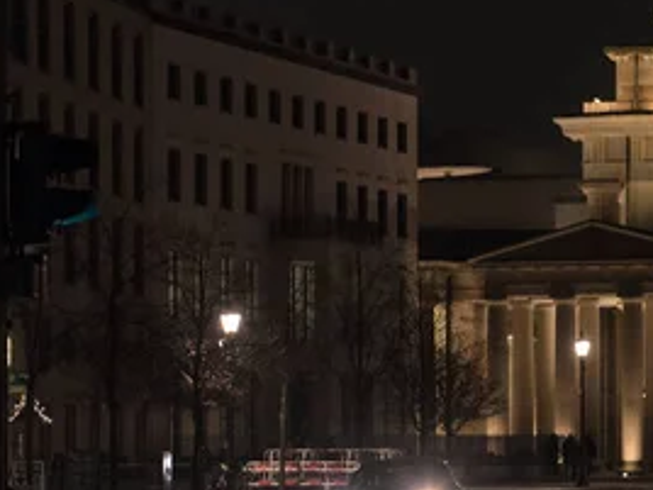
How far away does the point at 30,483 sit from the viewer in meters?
63.2

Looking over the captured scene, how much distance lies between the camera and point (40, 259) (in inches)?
735

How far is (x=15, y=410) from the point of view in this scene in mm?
78721

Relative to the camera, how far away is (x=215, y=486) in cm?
7491

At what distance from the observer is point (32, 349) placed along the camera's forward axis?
64827 mm

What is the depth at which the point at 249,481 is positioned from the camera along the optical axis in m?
79.9
